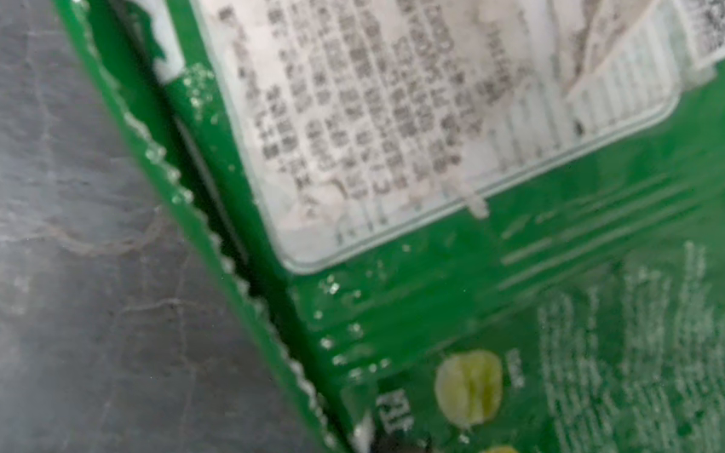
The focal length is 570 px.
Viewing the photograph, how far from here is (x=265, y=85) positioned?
73 mm

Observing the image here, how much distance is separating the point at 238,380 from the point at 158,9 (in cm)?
6.4

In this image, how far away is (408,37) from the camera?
0.077m

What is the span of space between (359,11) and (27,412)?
84 millimetres

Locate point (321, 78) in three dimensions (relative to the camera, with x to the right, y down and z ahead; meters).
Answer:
(-0.005, -0.019, 0.074)

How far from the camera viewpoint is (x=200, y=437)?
0.109m

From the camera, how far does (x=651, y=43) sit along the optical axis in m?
0.083

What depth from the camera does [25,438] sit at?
10.3 centimetres

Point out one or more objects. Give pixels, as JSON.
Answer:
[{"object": "green packet", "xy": [549, 185]}]

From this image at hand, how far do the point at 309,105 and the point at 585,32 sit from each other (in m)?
0.042

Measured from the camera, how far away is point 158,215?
0.336 feet

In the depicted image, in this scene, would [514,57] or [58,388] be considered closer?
[514,57]

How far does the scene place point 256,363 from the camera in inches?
4.30

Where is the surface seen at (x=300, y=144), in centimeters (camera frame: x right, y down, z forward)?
(-0.8, -1.0, 7.4)

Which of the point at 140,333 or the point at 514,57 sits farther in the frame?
the point at 140,333

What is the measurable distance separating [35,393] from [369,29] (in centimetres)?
8.0

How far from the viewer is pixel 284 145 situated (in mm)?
74
